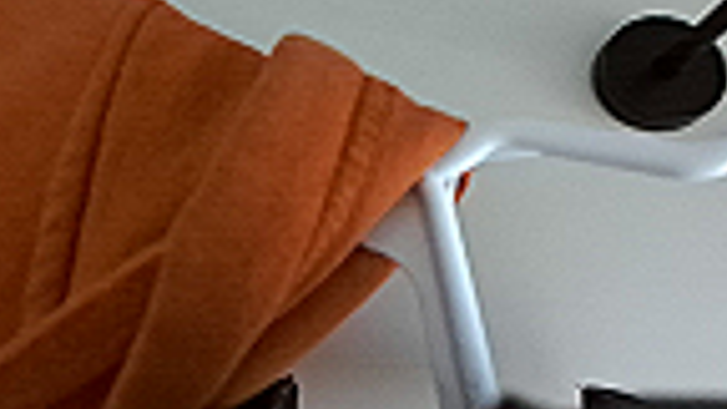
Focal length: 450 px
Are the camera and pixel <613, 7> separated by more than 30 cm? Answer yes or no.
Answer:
no
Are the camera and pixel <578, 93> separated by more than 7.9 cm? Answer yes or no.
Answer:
yes
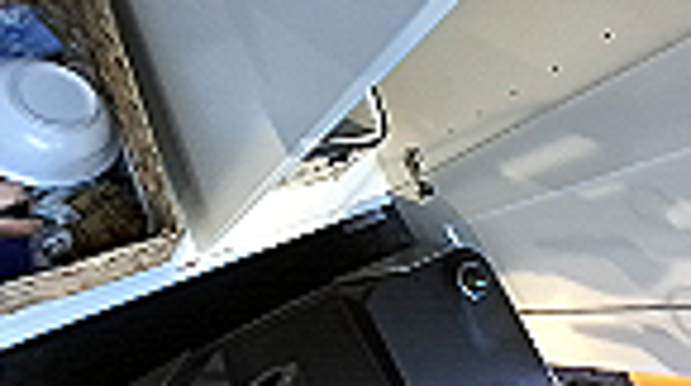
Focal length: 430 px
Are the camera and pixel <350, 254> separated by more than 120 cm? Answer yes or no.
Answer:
no
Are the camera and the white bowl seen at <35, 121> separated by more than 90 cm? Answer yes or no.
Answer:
no
